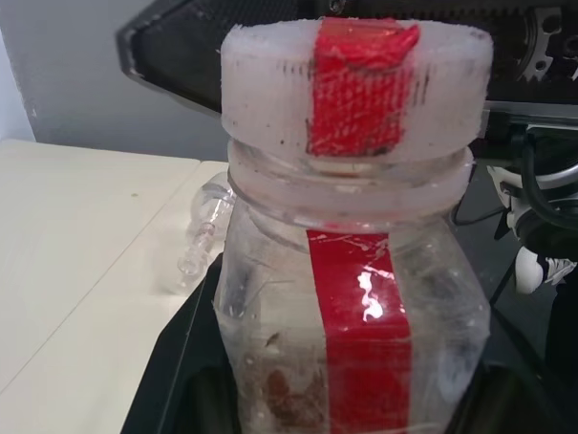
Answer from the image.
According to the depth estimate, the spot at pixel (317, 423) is 2.4 inches from the camera.
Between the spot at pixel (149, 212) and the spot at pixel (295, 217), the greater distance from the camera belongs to the spot at pixel (149, 212).
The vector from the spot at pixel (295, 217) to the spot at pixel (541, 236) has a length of 10.3 inches.
